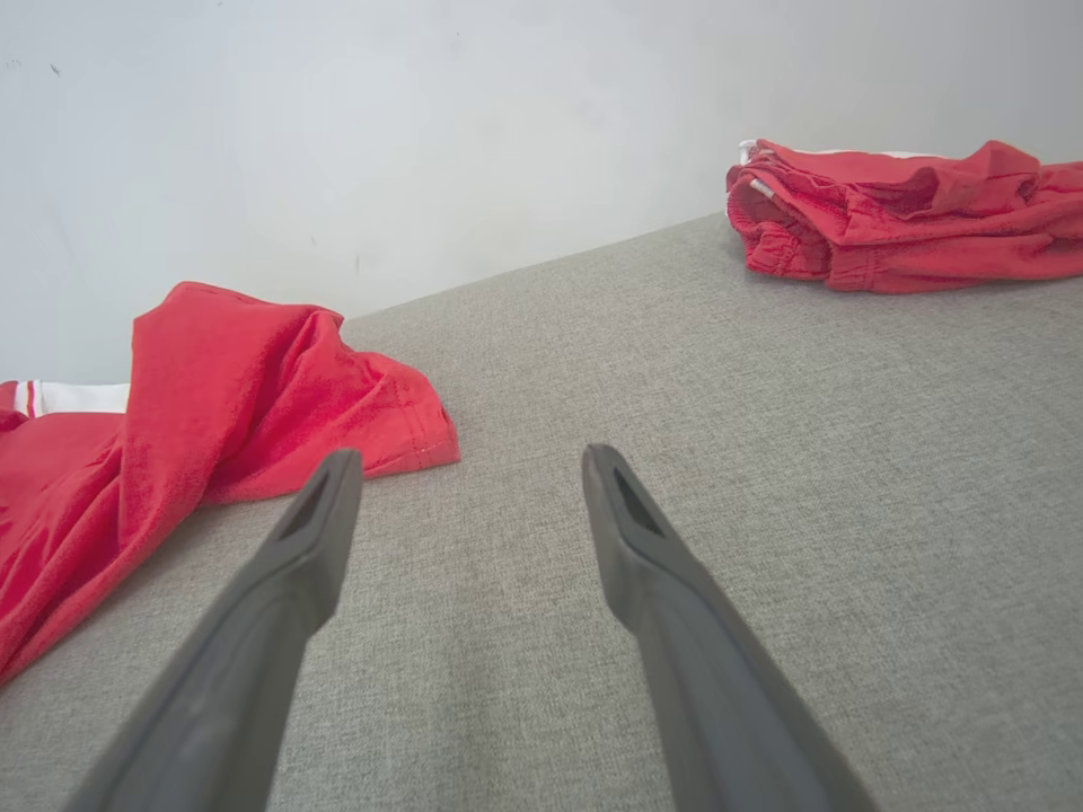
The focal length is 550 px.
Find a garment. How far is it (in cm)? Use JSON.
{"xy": [894, 221], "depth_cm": 24.3}
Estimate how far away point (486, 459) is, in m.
0.235
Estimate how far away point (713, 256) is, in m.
0.343
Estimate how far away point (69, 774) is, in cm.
16.8
